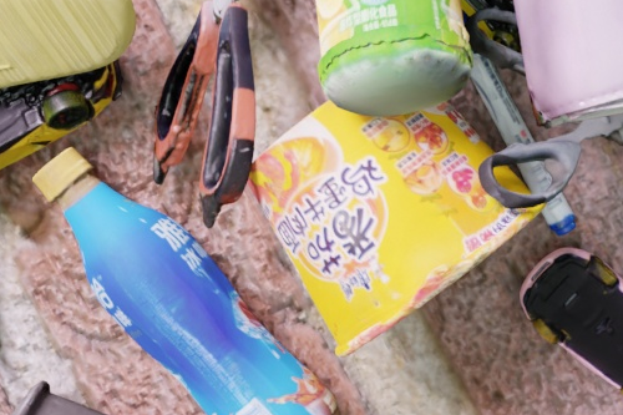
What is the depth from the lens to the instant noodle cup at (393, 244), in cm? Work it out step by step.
Opposite edges: (291, 265), (476, 133)
Real size across the view: about 12.1 cm
Size in the image = sqrt((476 - 291)^2 + (265 - 133)^2) = 227 px
Focal length: about 1140 px
Distance = focal length * real size / size in the image = 1140 * 12.1 / 227 = 60.8 cm
